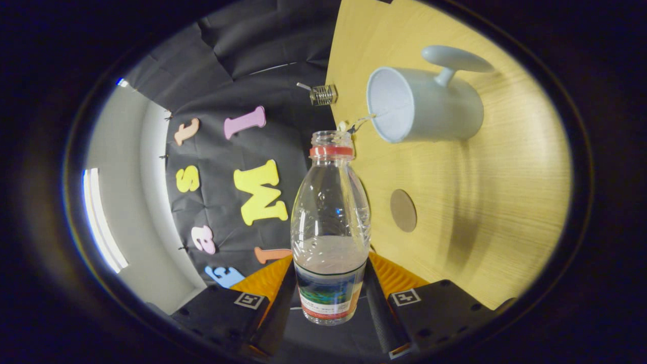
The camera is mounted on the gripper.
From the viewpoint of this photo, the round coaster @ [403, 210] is 14.2 inches away.
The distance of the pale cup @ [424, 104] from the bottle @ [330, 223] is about 4.4 inches.
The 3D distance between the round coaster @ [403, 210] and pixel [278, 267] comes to 13.5 inches.
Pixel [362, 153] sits 21.8 inches from the camera.
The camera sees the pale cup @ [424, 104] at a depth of 3.5 inches.
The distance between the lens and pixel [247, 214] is 33.6 inches.
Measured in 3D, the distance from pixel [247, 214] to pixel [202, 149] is 23.7 inches.
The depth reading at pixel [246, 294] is 2.4 inches.
